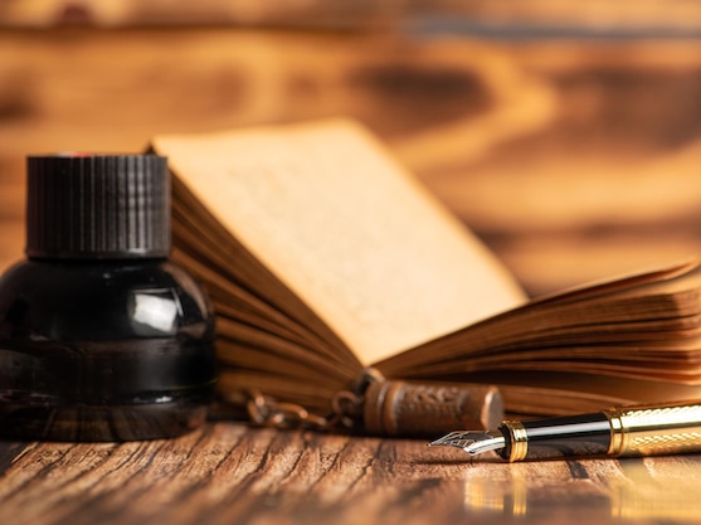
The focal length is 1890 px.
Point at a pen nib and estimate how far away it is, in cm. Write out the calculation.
Pixel: (473, 441)
Edge pixels: (431, 442), (505, 441)
Span in the image = sqrt((505 - 431)**2 + (442 - 441)**2) = 74 px
True span ~ 1.8 cm
Depth = focal length * true span / span in the image = 1890 * 1.8 / 74 = 46.0 cm
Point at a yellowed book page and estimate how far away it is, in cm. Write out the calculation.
Pixel: (345, 231)
Edge pixels: (156, 137), (486, 316)
Span in the image = sqrt((486 - 156)**2 + (316 - 137)**2) = 375 px
True span ~ 11.7 cm
Depth = focal length * true span / span in the image = 1890 * 11.7 / 375 = 59.0 cm
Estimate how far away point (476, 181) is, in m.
0.739
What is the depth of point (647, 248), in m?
0.741
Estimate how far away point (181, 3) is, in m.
0.712
